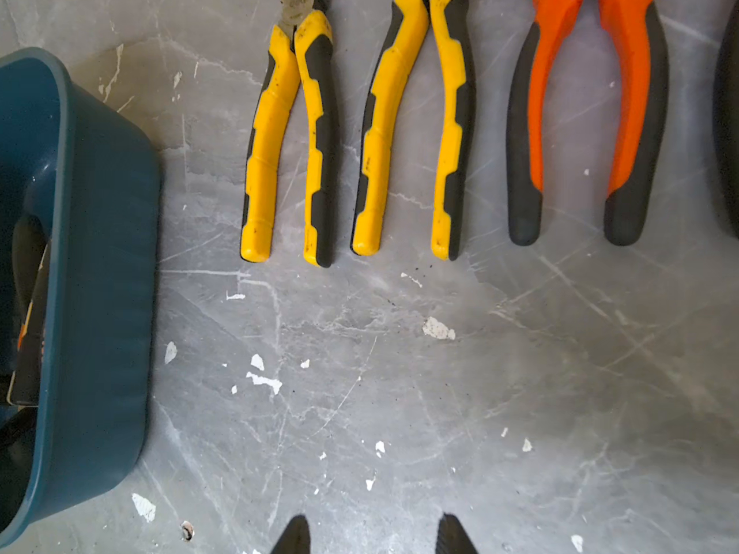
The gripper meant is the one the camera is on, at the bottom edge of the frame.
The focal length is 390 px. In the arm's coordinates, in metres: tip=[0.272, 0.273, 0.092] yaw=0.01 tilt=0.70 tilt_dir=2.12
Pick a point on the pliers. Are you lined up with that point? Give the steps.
Pliers: at (524, 113)
Going straight down, the gripper lands at: (442, 462)
Offset right in the image ≈ 0.039 m
Offset up in the image ≈ 0.134 m
Image right, in the arm's axes = (cos(yaw), sin(yaw)) = (cos(0.01), sin(0.01)) = (1.000, 0.010)
Image up, in the arm's axes = (-sin(yaw), cos(yaw)) = (-0.010, 1.000)
Move = offset right × image right + offset up × image up = 0.039 × (1.000, 0.010) + 0.134 × (-0.010, 1.000) = (0.038, 0.134) m
Target = tip + move = (0.272, 0.273) + (0.038, 0.134) = (0.310, 0.407) m
Length of the move = √(0.038² + 0.134²) = 0.139 m
Lined up (within 0.02 m)? 0.139 ≥ 0.02, so no
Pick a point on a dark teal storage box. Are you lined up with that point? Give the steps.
Dark teal storage box: at (21, 146)
Going straight down, the gripper lands at: (442, 462)
Offset right in the image ≈ -0.292 m
Offset up in the image ≈ 0.184 m
Image right, in the arm's axes = (cos(yaw), sin(yaw)) = (cos(0.01), sin(0.01)) = (1.000, 0.010)
Image up, in the arm's axes = (-sin(yaw), cos(yaw)) = (-0.010, 1.000)
Move = offset right × image right + offset up × image up = -0.292 × (1.000, 0.010) + 0.184 × (-0.010, 1.000) = (-0.294, 0.181) m
Target = tip + move = (0.272, 0.273) + (-0.294, 0.181) = (-0.022, 0.454) m
Length of the move = √((-0.294)² + 0.181²) = 0.345 m
Lined up (within 0.02 m)? 0.345 ≥ 0.02, so no
